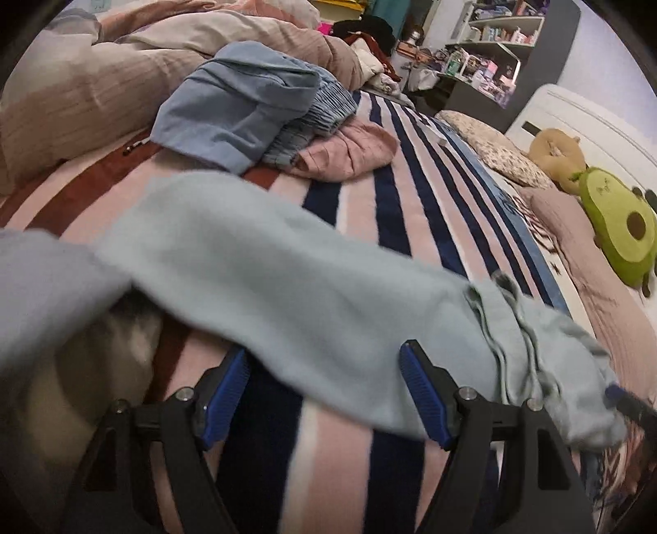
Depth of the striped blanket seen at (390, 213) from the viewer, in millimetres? Approximately 251 millimetres.
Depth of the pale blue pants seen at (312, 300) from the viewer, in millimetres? Approximately 116 millimetres.
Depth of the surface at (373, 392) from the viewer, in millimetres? Approximately 116 millimetres.
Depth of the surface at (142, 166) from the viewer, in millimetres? Approximately 192 millimetres.
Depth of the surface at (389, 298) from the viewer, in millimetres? Approximately 129 millimetres.
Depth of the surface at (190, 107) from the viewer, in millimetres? Approximately 186 millimetres.
